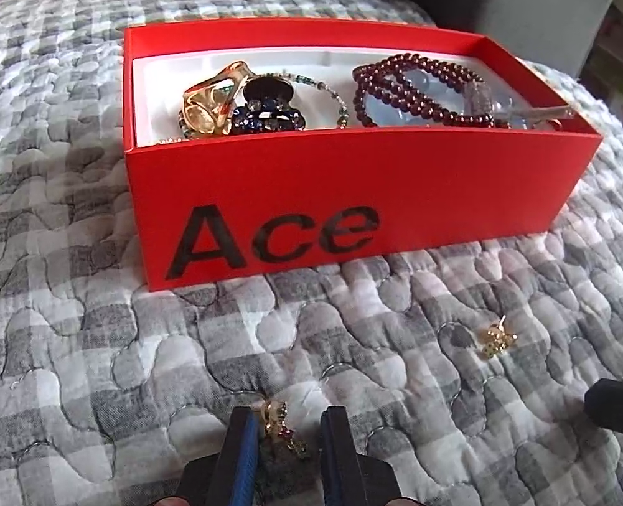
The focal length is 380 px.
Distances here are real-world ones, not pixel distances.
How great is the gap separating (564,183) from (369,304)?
10.4 centimetres

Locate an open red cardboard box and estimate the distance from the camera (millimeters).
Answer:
[356,201], 146 millimeters

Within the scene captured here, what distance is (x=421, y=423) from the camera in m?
0.13

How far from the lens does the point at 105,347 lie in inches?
5.04

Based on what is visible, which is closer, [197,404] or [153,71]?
[197,404]

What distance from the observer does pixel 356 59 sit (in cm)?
19.7

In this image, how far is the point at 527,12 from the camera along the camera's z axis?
38.6 centimetres

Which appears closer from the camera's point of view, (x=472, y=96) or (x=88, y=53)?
(x=472, y=96)

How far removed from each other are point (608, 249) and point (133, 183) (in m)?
0.22

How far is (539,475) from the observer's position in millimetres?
119

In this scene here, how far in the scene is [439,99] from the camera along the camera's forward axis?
181mm

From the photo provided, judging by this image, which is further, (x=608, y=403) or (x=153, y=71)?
(x=153, y=71)

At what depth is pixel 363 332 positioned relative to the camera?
0.485 ft

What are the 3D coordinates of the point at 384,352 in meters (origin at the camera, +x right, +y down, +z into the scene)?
(0.024, 0.032, 0.144)

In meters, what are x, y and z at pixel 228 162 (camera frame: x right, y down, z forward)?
(-0.022, -0.024, 0.119)

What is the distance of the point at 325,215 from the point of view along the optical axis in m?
0.15

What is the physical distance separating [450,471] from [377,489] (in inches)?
1.84

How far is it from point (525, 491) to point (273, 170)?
12.2cm
